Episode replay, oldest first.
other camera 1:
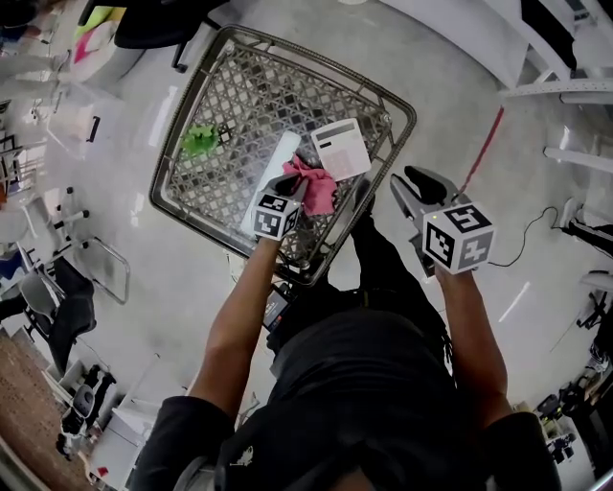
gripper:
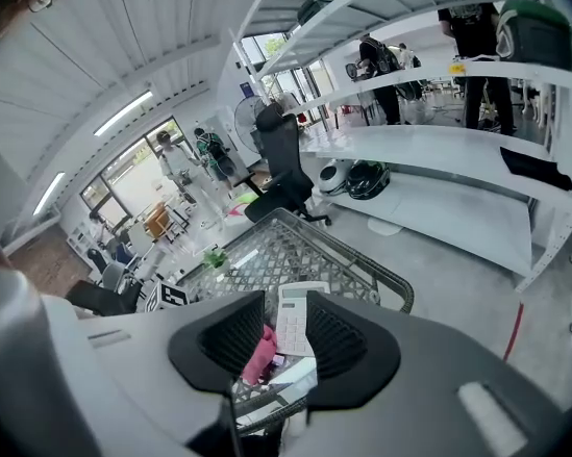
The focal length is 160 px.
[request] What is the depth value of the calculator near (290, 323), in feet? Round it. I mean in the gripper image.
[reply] 1 foot
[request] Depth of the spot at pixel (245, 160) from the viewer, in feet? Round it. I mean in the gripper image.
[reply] 13 feet
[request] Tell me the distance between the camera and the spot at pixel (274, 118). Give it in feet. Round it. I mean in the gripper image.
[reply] 3 feet
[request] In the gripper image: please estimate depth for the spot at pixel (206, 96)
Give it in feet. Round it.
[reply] 10 feet
